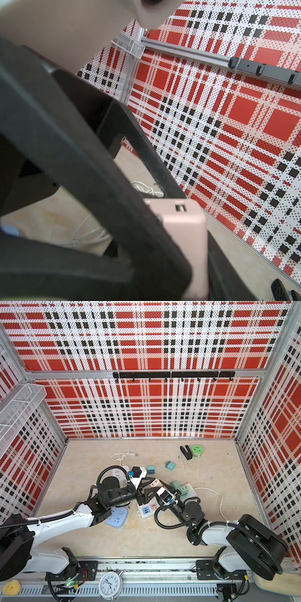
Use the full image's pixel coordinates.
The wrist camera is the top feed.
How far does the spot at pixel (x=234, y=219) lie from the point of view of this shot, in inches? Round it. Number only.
23
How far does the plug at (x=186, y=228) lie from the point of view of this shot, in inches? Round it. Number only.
3
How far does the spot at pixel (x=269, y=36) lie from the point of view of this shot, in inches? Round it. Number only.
19
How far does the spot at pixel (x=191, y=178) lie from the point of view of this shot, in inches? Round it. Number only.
26
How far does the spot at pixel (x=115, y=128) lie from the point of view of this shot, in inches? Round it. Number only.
5
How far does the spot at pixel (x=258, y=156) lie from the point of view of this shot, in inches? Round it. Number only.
20
